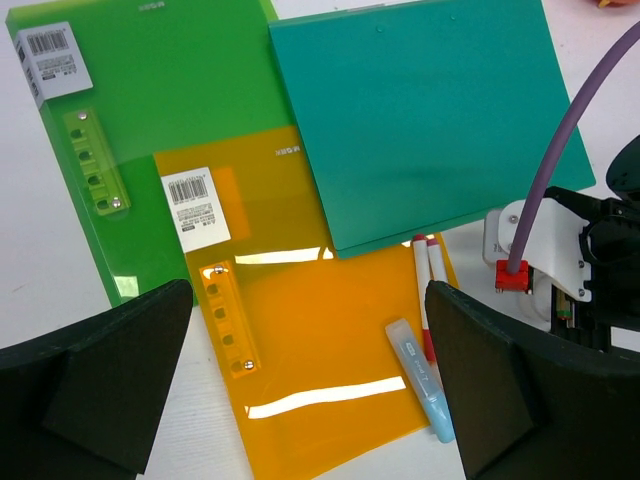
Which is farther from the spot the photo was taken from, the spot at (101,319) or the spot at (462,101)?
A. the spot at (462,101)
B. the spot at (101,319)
A. the spot at (462,101)
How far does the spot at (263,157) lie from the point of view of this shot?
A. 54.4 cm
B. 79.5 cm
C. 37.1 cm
C. 37.1 cm
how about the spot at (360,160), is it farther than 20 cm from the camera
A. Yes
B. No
A. Yes
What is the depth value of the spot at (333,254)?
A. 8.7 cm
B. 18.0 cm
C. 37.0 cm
C. 37.0 cm
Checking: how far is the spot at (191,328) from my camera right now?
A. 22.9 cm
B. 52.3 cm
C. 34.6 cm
C. 34.6 cm
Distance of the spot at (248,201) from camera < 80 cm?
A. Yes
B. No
A. Yes
